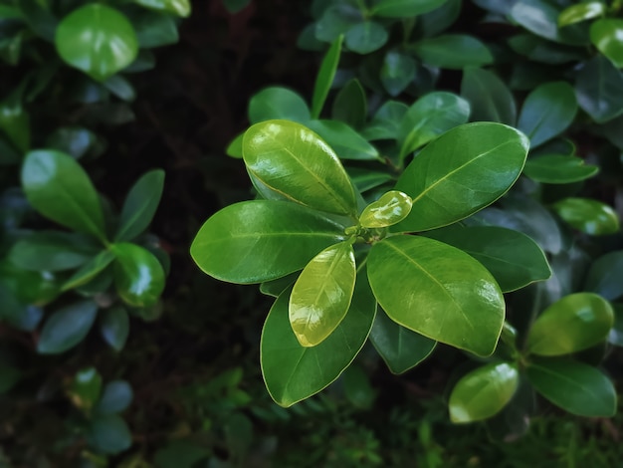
[INFO] the rosette of leaves at (370, 252) depth: 13 inches
[INFO] distance from the rosette of leaves at (370, 252) to the spot at (615, 282): 7 inches
[INFO] viewer distance to the young light green leaf at (262, 240): 13 inches
[INFO] depth to the spot at (337, 348): 13 inches
[INFO] range to the spot at (583, 334): 16 inches
[INFO] further back: the spot at (615, 282) or the spot at (323, 158): the spot at (615, 282)
[INFO] dist the spot at (583, 334) to the spot at (323, 158): 6 inches
